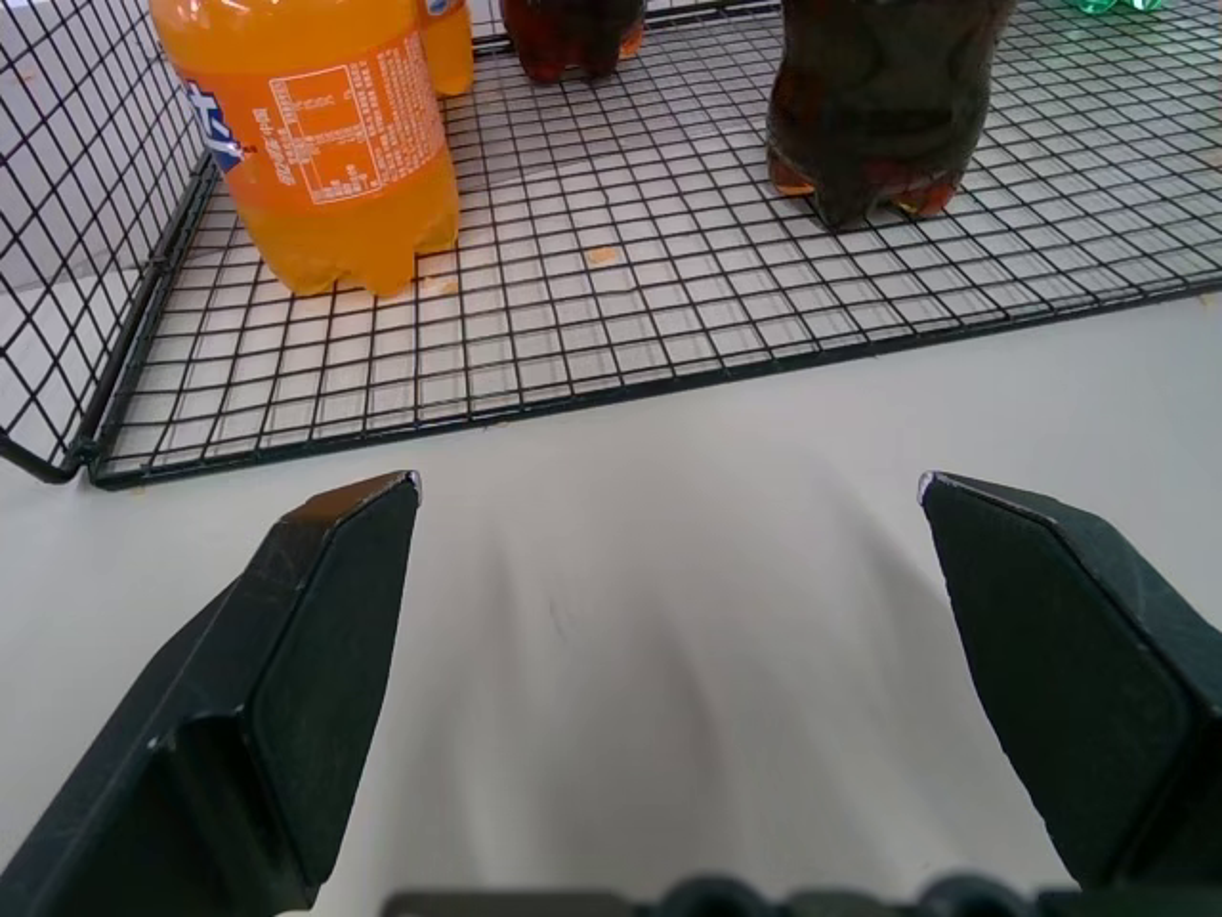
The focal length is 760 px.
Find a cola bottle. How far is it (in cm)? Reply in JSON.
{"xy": [881, 94], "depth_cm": 20.9}
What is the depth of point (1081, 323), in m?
0.195
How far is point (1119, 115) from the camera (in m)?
0.278
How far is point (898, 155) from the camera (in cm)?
22.0
